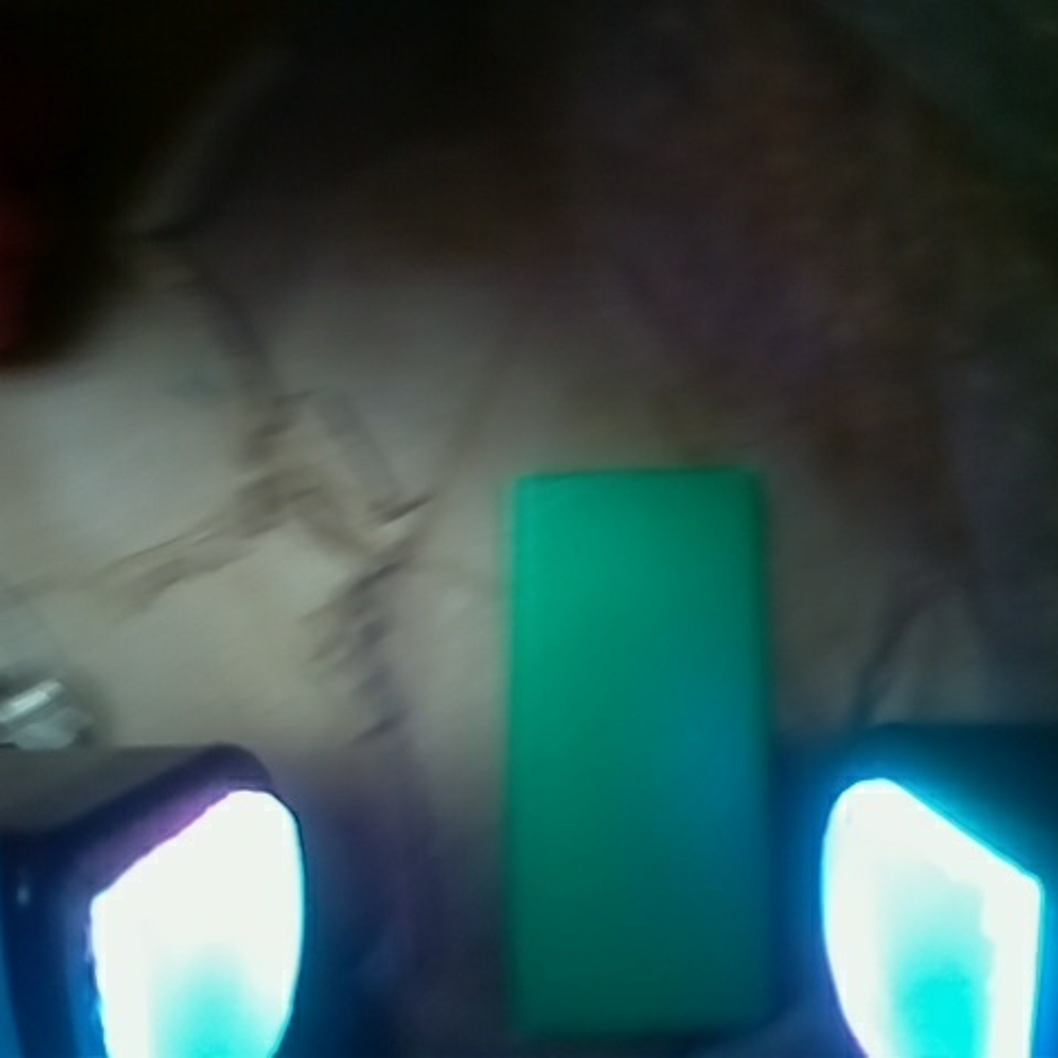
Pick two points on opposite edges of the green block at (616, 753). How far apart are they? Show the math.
Physical size ≈ 3.0 cm
Endpoints: (509, 756), (767, 750)
Size in the image = √((767 − 509)² + (756 − 750)²) = 258 px
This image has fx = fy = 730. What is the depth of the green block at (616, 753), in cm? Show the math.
Depth = focal length × physical size / size in the image = 730 × 3.0 / 258 = 8.5 cm
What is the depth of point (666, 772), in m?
0.084
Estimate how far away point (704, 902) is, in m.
0.082
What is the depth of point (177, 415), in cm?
9.9
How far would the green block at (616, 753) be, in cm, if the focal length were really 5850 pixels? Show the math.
Depth = focal length × physical size / size in the image = 5850 × 3.0 / 258 = 68.0 cm
